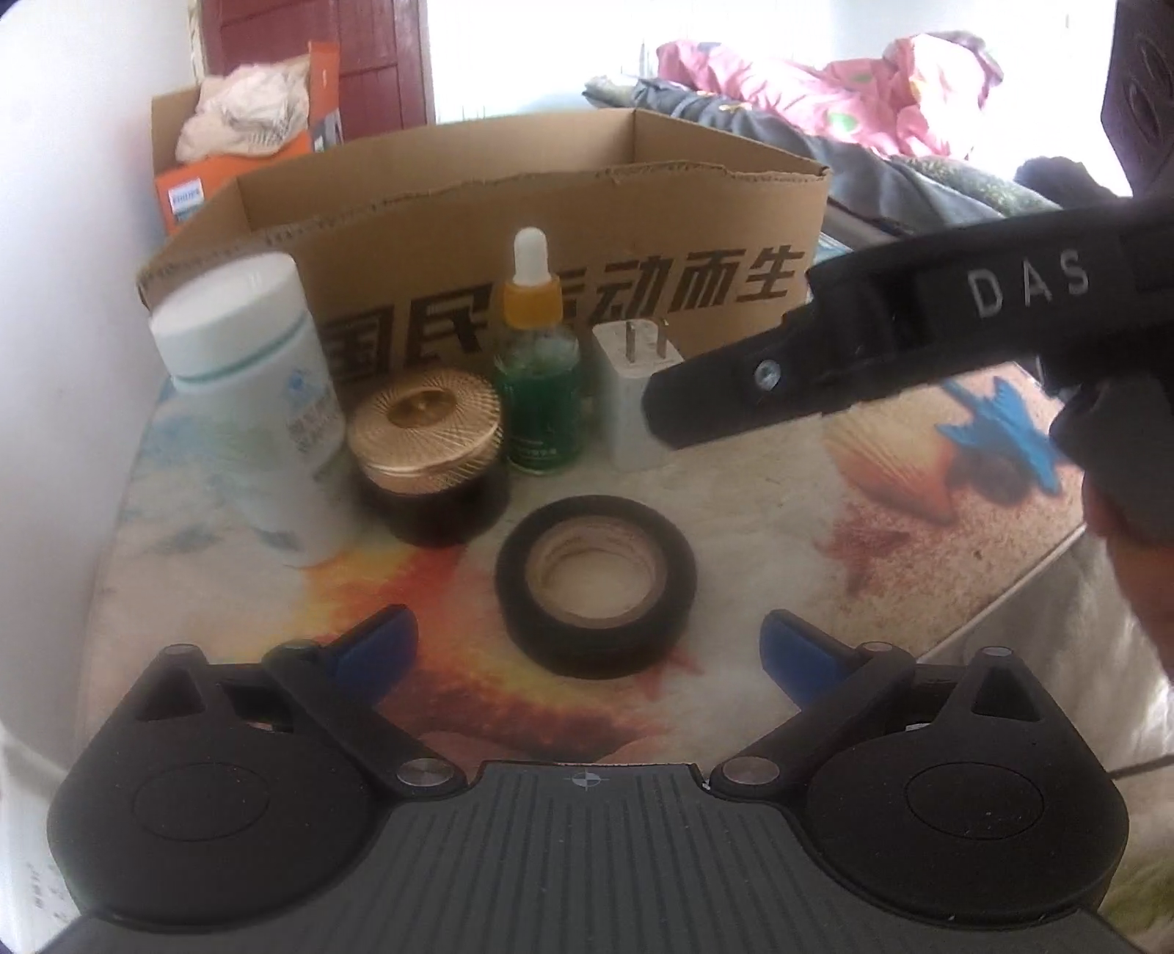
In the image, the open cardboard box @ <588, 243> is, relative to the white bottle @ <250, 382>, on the right.
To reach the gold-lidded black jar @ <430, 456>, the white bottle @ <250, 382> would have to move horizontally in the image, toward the right.
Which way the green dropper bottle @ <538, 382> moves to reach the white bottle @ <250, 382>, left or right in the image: left.
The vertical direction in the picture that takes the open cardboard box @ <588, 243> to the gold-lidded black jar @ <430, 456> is down.
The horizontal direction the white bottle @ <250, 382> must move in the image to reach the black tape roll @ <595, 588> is right.
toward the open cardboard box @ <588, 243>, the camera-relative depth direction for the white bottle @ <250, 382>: farther
